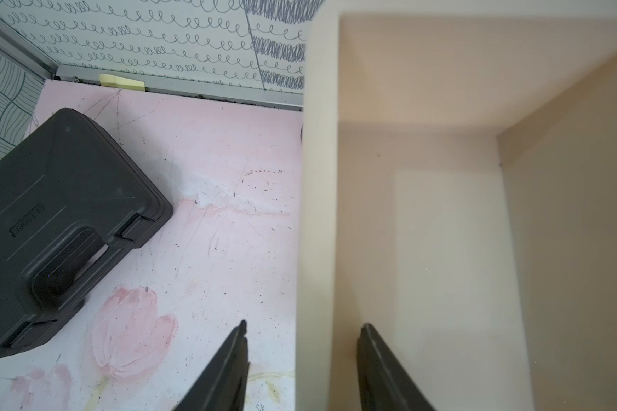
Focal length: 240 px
The gripper tips — how far from the black case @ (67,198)? In mm, please. Use a full sentence.
The distance from the fingertips to the black case is 344 millimeters.
